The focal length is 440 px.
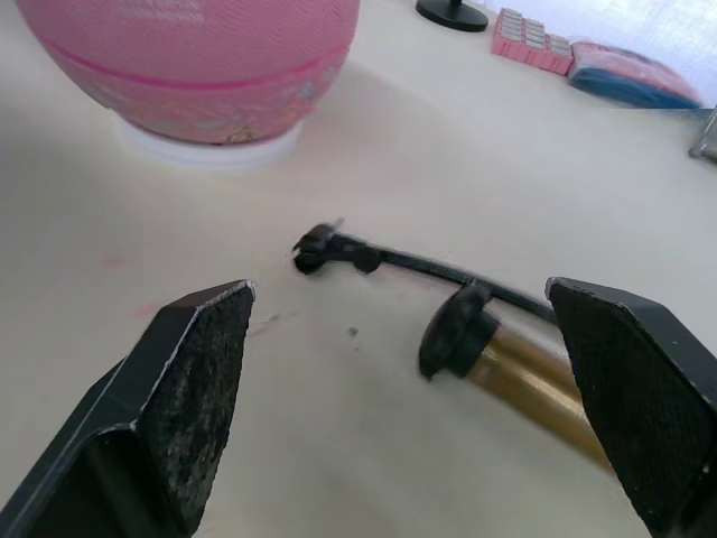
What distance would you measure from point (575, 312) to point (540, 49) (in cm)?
56.1

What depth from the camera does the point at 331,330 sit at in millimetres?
199

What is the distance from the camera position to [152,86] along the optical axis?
0.691 ft

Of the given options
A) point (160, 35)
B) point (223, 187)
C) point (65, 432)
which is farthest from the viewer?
point (223, 187)

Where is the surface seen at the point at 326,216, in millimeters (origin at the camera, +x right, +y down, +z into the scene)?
(-20, -29, 251)

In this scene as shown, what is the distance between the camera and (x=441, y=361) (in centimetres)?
18.7

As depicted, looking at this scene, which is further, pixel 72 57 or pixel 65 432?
pixel 72 57

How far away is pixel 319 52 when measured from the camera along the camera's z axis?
0.23 meters

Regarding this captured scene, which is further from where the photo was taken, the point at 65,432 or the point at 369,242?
the point at 369,242

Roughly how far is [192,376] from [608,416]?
0.236 feet

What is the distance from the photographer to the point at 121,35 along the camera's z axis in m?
0.19

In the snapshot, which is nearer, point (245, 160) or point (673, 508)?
point (673, 508)

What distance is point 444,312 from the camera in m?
0.19

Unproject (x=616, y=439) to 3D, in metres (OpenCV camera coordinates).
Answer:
(0.044, 0.030, 0.075)

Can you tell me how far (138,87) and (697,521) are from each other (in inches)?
9.86

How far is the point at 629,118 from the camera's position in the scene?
1.588 ft

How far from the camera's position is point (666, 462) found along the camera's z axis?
0.06m

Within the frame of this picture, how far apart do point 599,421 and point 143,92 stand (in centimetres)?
23.3

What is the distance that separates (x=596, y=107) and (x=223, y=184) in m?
0.43

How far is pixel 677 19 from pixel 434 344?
65.5cm

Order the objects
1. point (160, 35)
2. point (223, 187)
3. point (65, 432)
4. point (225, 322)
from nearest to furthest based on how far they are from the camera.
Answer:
point (65, 432), point (225, 322), point (160, 35), point (223, 187)

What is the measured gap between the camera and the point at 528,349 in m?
0.19

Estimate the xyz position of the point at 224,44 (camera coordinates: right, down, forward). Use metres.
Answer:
(-0.062, -0.102, 0.198)
